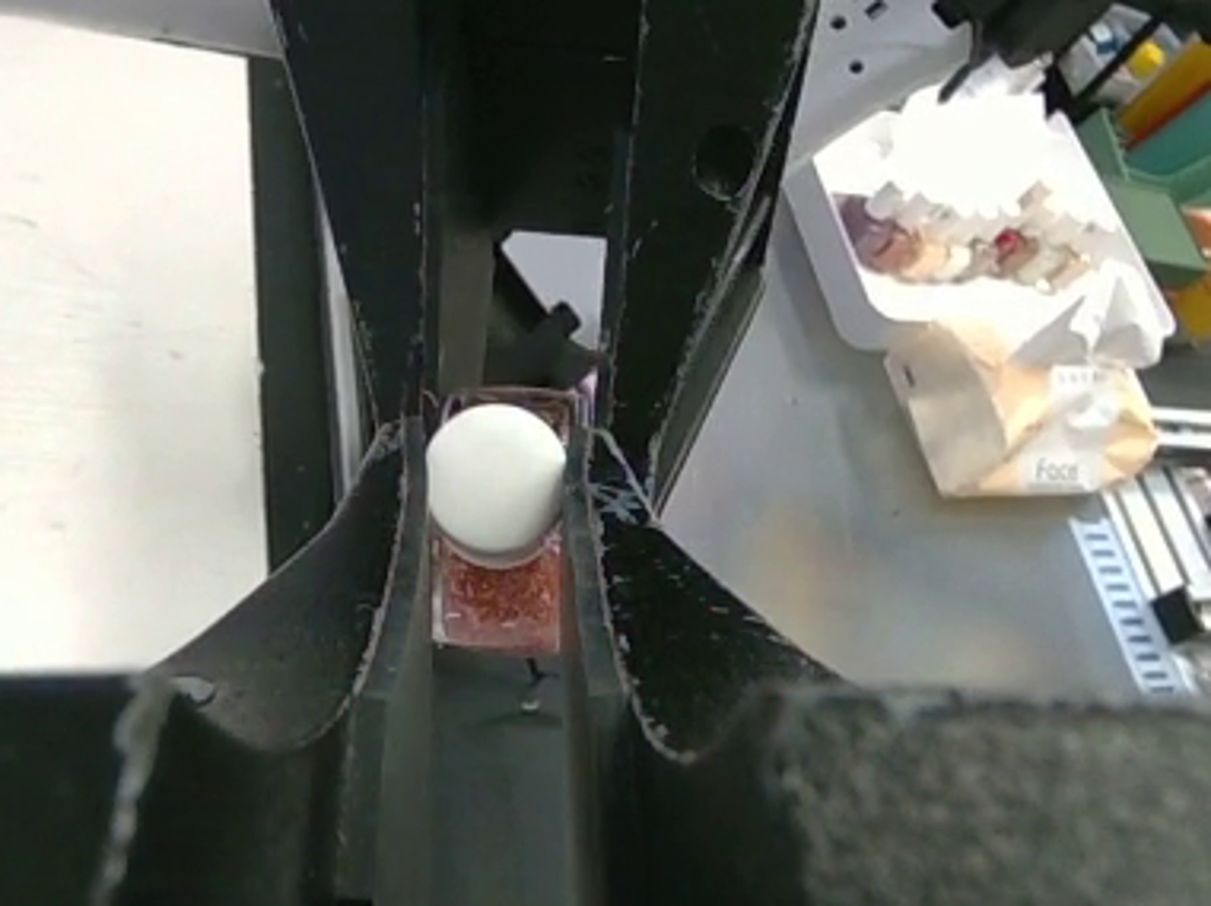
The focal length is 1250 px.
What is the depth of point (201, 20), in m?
0.77
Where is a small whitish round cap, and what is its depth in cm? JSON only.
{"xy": [494, 459], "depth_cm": 12.9}
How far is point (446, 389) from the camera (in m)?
0.18
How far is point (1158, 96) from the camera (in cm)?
260.4
